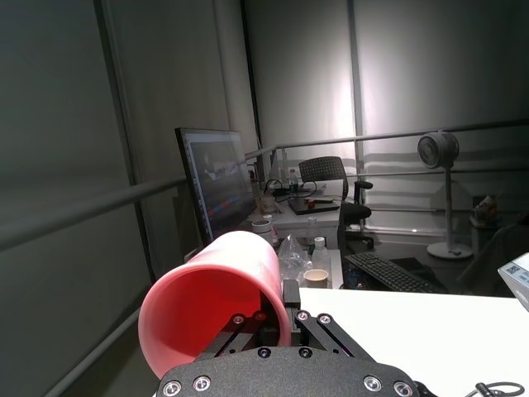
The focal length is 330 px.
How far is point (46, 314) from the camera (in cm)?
84.4
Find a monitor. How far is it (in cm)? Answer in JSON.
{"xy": [213, 159], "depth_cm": 115.4}
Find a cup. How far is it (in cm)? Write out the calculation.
Pixel: (315, 277)
Edge pixels: (303, 277), (327, 278)
Size in the image = √((327 − 303)² + (278 − 277)²) = 24 px
Real size ≈ 7.2 cm
Depth = focal length × real size / size in the image = 330 × 7.2 / 24 = 99.0 cm
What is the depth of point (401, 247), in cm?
282.9
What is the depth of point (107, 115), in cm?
114.9
